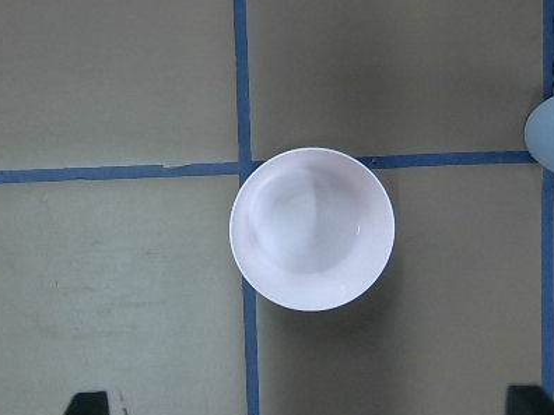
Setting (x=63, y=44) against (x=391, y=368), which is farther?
(x=391, y=368)

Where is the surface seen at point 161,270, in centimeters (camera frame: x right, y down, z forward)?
(-9.1, 4.9, 51.0)

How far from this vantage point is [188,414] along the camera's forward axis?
0.53 meters

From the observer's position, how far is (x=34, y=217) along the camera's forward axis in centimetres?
49.8

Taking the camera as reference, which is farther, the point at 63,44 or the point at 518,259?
the point at 518,259

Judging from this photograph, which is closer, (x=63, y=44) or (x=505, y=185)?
(x=63, y=44)

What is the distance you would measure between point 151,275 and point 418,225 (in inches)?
8.42

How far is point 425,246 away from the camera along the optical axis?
20.47 inches

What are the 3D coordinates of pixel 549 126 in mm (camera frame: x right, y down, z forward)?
(192, -58, 463)

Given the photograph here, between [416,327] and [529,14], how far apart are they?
260 millimetres

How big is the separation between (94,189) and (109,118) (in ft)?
0.19

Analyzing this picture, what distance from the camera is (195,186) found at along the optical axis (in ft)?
1.65

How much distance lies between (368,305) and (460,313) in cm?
7.4

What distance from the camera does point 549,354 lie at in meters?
0.54

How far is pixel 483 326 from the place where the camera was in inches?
20.91

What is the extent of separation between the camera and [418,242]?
51.9cm

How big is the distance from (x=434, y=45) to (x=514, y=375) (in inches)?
10.70

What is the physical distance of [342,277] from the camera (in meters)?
0.50

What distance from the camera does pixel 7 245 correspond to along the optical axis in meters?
0.50

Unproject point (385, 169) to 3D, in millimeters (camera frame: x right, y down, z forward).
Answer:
(85, -30, 510)
